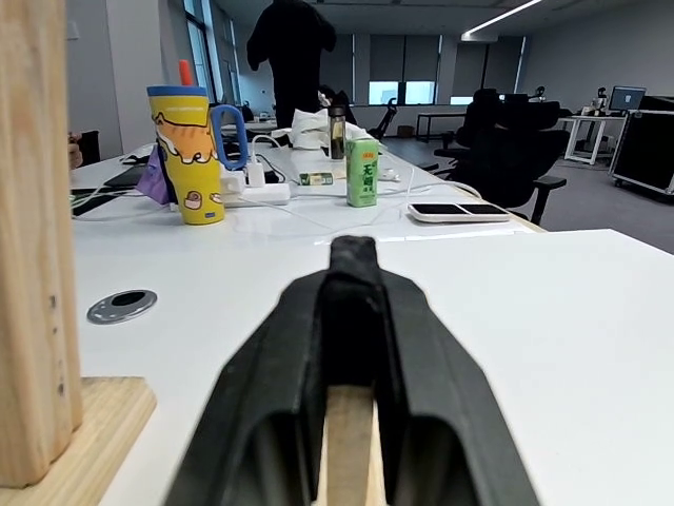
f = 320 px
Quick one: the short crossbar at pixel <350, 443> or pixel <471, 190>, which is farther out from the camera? Pixel <471, 190>.
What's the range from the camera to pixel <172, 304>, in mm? Around 289 mm.
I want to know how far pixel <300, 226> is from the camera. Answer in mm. Around 478 mm.
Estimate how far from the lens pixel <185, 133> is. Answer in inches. Around 18.1 in.
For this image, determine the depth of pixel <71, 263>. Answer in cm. Around 14.2 cm.
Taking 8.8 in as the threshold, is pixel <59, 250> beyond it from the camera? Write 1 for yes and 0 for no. 0
